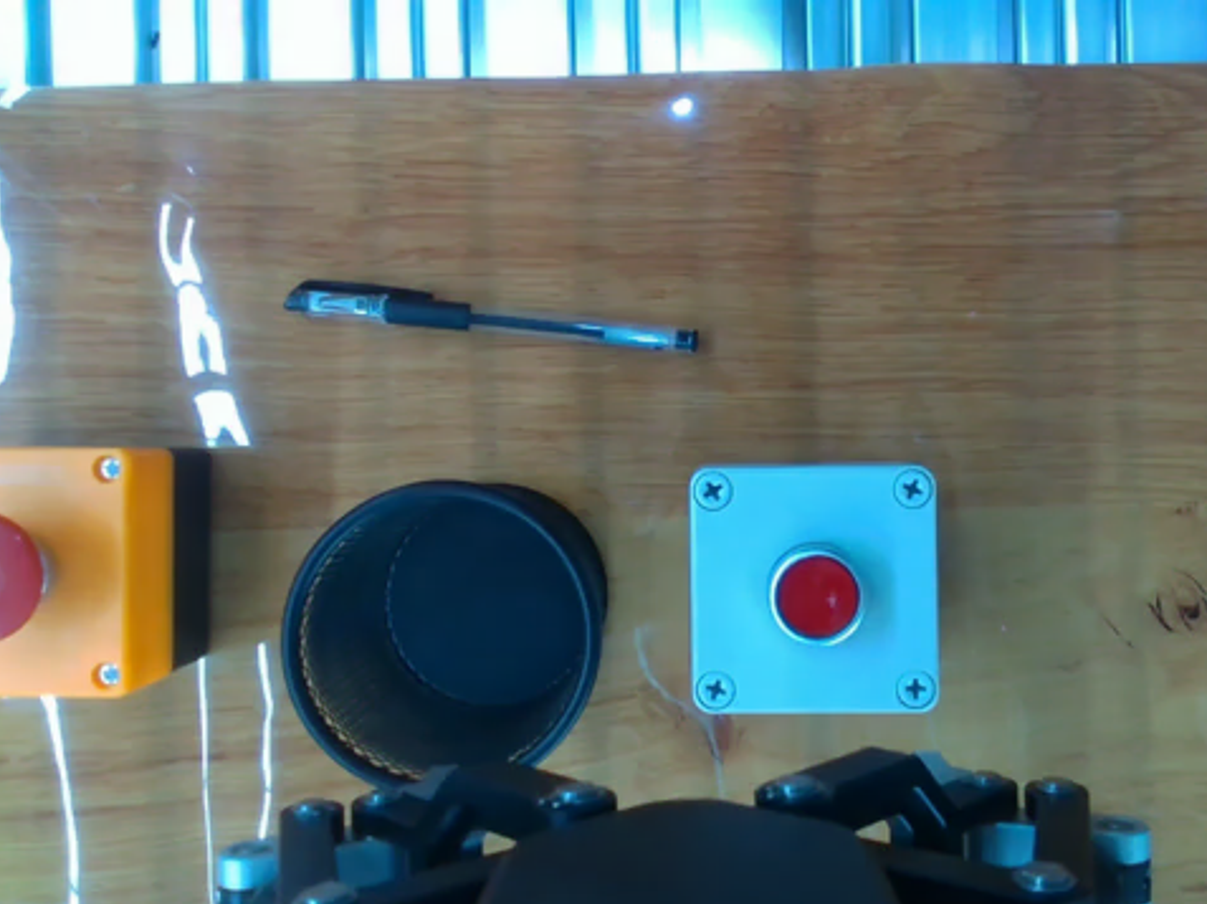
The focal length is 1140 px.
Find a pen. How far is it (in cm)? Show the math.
Pixel: (325, 300)
Edge pixels: (290, 294), (698, 338)
Size in pixels = sqrt((698 - 290)**2 + (338 - 294)**2) = 410 px
Real size ~ 14.7 cm
Depth = focal length * real size / size in pixels = 1140 * 14.7 / 410 = 40.9 cm
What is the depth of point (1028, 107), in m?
0.425
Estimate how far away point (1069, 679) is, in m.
0.426
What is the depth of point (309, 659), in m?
0.321
